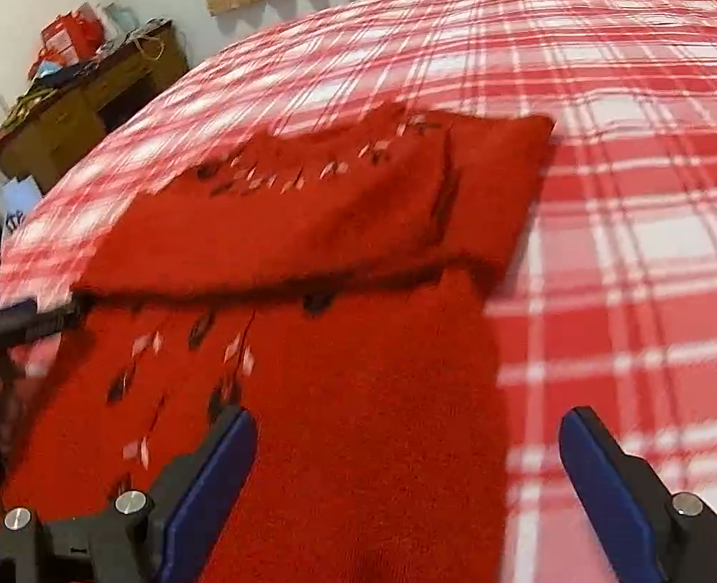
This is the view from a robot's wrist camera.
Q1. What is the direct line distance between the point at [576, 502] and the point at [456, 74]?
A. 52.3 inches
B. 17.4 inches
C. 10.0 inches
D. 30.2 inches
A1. B

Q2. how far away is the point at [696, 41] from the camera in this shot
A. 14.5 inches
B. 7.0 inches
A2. A

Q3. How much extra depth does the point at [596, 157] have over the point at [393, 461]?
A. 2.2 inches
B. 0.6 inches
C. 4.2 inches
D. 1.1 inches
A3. C

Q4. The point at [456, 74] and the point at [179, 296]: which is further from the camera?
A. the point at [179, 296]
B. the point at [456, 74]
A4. B

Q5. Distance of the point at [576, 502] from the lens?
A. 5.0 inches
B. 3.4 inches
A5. A

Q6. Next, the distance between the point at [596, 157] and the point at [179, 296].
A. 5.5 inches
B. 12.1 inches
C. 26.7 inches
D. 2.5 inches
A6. B

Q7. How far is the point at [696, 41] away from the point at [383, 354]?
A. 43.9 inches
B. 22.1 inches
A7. B

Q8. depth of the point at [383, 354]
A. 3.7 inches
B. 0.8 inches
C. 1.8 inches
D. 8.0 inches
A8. D

